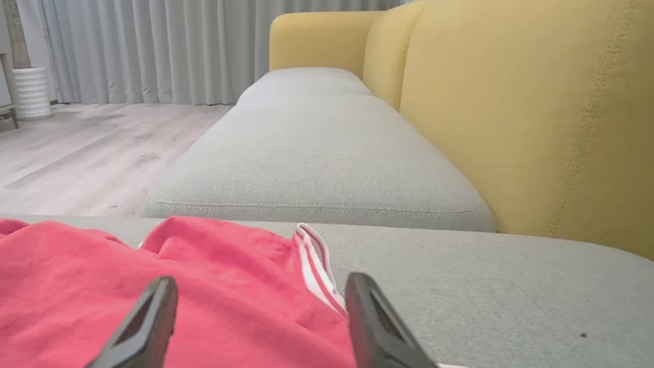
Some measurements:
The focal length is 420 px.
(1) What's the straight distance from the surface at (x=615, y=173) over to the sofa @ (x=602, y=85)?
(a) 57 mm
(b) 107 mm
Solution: b
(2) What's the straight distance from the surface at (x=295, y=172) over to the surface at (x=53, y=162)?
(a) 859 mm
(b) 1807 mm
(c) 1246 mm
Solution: b
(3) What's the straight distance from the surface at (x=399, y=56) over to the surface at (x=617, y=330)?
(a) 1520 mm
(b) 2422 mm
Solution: a
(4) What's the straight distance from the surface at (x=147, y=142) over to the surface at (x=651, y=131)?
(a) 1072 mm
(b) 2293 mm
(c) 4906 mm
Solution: b
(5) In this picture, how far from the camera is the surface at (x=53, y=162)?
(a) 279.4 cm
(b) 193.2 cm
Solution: b
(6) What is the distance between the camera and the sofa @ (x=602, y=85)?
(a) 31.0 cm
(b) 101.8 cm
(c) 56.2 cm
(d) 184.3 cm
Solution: c
